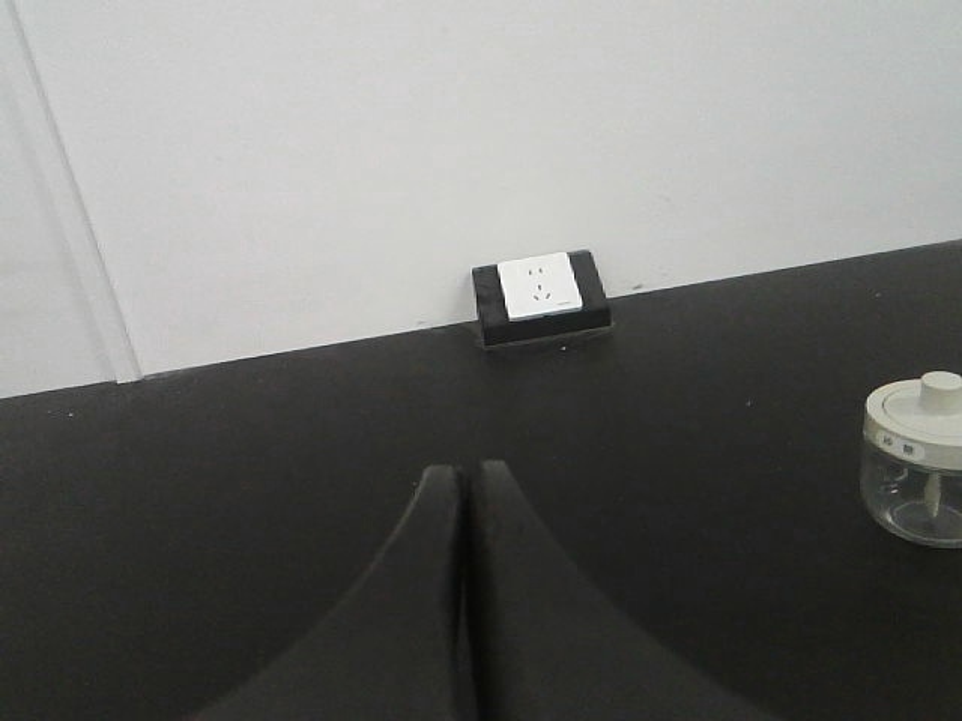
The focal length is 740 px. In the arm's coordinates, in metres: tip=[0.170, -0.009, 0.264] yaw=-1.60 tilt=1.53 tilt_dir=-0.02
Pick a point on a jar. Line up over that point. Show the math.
Jar: at (913, 416)
Where the gripper would land: below the picture
Gap right in the picture ≈ 0.244 m
Gap up in the picture ≈ 0.275 m
Picture right, in the arm's axes = (cos(yaw), sin(yaw)) = (cos(-1.60), sin(-1.60)) = (-0.029, -1.000)
Picture up, in the arm's axes = (-sin(yaw), cos(yaw)) = (1.000, -0.029)
Move = gap right · picture right + gap up · picture up = 0.244 · (-0.029, -1.000) + 0.275 · (1.000, -0.029) = (0.268, -0.252) m
Goal = tip + move = (0.170, -0.009) + (0.268, -0.252) = (0.438, -0.261) m
Length of the move = √(0.268² + (-0.252)²) = 0.368 m
Already lined up (within 0.02 m)? 0.368 ≥ 0.02, so no
